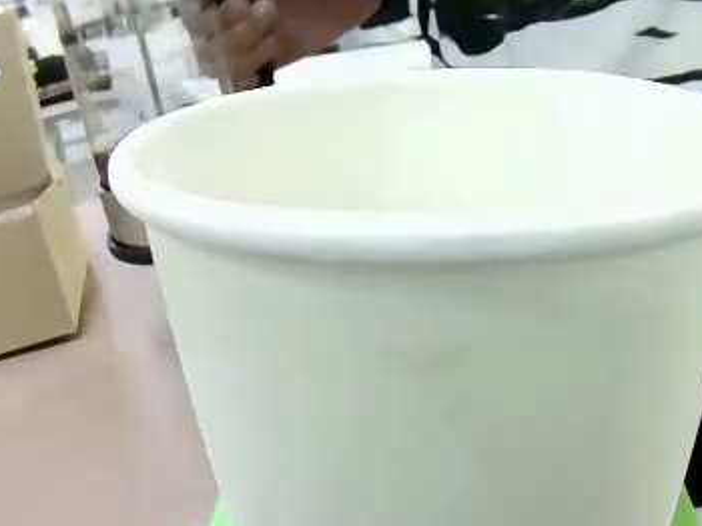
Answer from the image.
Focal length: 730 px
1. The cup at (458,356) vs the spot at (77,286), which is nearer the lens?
The cup at (458,356), it seems.
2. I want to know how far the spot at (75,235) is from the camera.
Looks like 57.1 centimeters.
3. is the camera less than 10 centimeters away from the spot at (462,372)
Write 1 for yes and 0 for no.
1
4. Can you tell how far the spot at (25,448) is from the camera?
The depth is 35.4 centimeters.
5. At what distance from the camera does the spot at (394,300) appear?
It's roughly 6.4 centimeters from the lens.
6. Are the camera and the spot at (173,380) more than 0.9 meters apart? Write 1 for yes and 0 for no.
0
